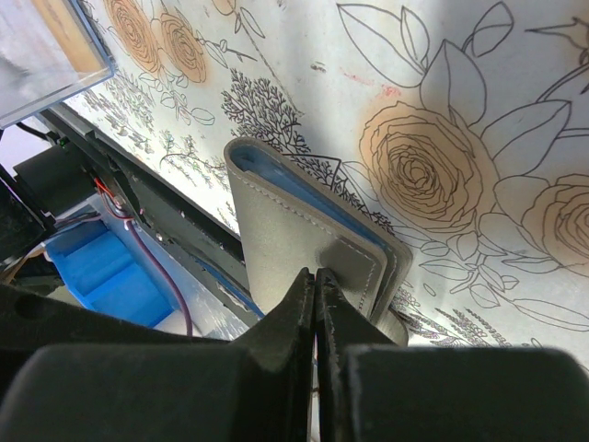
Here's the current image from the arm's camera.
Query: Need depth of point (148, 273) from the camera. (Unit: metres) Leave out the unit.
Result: 0.741
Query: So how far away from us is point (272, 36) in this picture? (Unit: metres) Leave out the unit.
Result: 0.113
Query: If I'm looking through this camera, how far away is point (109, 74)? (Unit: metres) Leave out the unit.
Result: 0.223
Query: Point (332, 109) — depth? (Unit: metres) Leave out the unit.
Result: 0.112
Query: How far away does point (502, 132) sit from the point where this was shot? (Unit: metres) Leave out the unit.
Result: 0.078
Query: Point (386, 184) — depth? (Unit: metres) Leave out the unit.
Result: 0.114
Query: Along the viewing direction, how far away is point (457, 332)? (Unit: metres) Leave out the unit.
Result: 0.133
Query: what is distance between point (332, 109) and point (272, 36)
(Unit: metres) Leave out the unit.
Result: 0.027
